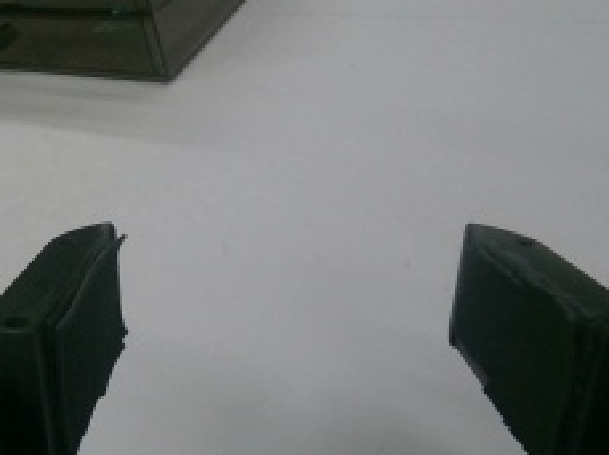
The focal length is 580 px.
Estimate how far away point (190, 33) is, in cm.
29.4
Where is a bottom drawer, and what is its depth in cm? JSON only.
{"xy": [51, 41], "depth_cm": 29.8}
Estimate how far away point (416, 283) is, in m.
0.18
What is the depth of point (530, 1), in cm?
30.1
